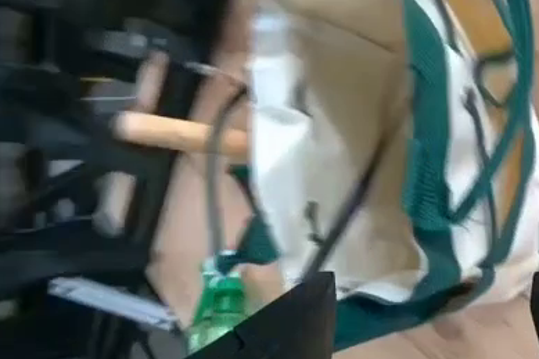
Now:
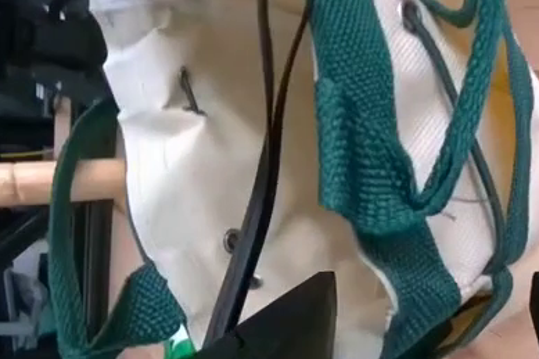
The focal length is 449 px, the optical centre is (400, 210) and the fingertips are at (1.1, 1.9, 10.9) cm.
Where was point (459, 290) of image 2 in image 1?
[461, 272]
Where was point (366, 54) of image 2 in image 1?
[439, 124]
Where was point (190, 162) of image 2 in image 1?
[295, 148]
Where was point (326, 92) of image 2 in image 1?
[414, 146]
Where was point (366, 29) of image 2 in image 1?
[442, 108]
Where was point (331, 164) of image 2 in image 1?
[409, 186]
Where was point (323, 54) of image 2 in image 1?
[417, 124]
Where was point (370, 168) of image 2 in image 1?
[428, 191]
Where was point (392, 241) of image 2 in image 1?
[431, 235]
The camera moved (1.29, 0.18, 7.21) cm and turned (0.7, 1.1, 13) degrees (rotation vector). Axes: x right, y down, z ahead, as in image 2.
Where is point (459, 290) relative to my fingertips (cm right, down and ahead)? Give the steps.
Match in image 1: (461, 272)
Lens distortion: small
Corrected for the turn = (461, 272) rotated by (-0.7, -1.1, -13) degrees = (465, 263)
Shift in y = 263 - 290 = -27 px
Pixels from centre = 263 - 210 = 53 px
Depth = (focal length · move down - pixels from centre · move ahead) / shift = (449 · 0.18 - 53 · 7.21) / (-27) = (80.82 - 382.13) / (-27) = -301.31 / (-27) = 11.2 cm
Right of the camera = (x - centre x) · depth / focal length = (459 - 400) · 11.2 / 449 = 1.5 cm
Down from the camera = (y - centre y) · depth / focal length = (290 - 210) · 11.2 / 449 = 2.0 cm
From the fingertips = (right, down, depth) - fingertips = (1.5, 2.0, 11.2) - (1.1, 1.9, 10.9) = (0.4, 0.1, 0.3) cm
Between the fingers? yes
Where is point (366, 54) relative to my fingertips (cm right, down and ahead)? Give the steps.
Match in image 1: (439, 124)
Lens distortion: small
Corrected for the turn = (439, 124) rotated by (-0.7, -1.1, -13) degrees = (411, 124)
Shift in y = 124 - 54 = 70 px
Pixels from centre = 124 - 210 = -86 px
Depth = (focal length · move down - pixels from centre · move ahead) / shift = (449 · 0.18 - (-86) · 7.21) / 70 = (80.82 - (-620.06)) / 70 = 700.88 / 70 = 10.0 cm
Right of the camera = (x - centre x) · depth / focal length = (366 - 400) · 10.0 / 449 = -0.8 cm
Down from the camera = (y - centre y) · depth / focal length = (54 - 210) · 10.0 / 449 = -3.5 cm
From the fingertips = (right, down, depth) - fingertips = (-0.8, -3.5, 10.0) - (1.1, 1.9, 10.9) = (-1.9, -5.4, -0.9) cm
Between the fingers? no
